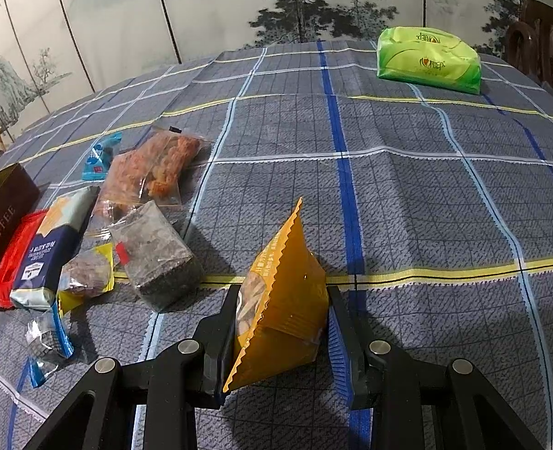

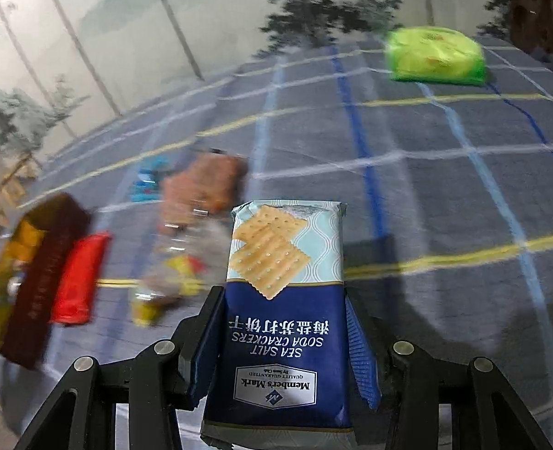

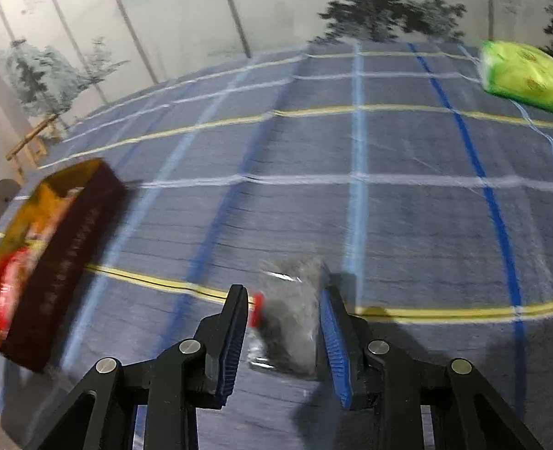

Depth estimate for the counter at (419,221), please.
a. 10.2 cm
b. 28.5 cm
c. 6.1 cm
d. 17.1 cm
d
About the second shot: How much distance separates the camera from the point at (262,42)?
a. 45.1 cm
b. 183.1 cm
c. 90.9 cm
c
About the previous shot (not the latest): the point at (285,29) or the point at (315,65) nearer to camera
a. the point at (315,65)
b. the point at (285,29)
a
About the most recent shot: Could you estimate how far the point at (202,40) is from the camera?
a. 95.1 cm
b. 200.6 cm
a
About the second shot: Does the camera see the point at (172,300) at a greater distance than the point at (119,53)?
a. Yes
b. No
b
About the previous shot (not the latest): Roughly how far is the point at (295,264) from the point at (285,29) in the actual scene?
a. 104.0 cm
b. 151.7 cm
a
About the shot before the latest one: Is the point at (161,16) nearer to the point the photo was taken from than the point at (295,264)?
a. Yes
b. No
b
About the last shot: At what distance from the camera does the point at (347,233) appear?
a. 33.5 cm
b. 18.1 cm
b
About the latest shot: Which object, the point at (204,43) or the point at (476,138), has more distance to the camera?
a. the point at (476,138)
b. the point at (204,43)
b
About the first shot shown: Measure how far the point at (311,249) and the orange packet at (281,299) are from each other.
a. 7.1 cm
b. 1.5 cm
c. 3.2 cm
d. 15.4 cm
a
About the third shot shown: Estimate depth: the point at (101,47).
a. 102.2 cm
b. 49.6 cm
a
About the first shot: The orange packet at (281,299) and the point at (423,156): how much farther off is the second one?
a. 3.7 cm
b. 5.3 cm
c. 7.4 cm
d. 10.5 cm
d
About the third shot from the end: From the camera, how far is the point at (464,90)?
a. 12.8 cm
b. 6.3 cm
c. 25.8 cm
c
